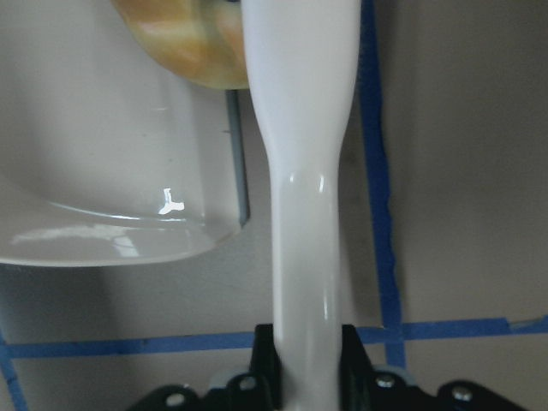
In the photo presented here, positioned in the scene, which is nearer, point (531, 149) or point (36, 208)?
point (531, 149)

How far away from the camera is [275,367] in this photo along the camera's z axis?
0.428 feet

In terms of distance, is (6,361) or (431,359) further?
(6,361)

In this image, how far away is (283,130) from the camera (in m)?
0.122

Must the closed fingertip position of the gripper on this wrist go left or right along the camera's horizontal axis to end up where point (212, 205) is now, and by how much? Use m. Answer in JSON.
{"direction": "left", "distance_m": 0.045}

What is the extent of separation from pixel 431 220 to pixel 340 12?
110 mm

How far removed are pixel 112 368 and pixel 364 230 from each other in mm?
173

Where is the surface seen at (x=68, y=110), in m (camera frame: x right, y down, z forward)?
(-0.107, -0.047, 0.201)

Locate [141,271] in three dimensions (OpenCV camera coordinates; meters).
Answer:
(-0.076, 0.038, 0.219)

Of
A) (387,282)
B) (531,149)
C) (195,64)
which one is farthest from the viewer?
(387,282)

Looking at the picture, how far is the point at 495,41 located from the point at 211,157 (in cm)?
13.5

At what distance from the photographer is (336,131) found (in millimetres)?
124

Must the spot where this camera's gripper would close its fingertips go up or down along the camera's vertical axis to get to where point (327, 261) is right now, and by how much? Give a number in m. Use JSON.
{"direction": "up", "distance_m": 0.042}

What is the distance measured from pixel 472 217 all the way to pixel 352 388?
0.104 metres

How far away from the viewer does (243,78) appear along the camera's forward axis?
145mm

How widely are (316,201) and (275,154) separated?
0.066 ft

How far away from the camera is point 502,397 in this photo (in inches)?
4.07

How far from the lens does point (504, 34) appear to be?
164 mm

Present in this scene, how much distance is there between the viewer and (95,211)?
21.3 centimetres

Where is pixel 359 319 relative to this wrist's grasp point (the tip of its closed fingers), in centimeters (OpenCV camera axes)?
(3.1, 0.1, 4.7)

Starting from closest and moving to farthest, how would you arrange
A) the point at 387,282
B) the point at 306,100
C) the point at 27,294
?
the point at 306,100
the point at 387,282
the point at 27,294

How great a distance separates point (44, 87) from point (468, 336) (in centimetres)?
24.9

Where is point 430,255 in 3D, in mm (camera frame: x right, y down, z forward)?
(73, 26, 192)

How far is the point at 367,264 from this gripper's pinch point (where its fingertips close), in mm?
59

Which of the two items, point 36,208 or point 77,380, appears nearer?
point 36,208

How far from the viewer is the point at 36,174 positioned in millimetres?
211

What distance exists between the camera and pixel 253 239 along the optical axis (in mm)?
204
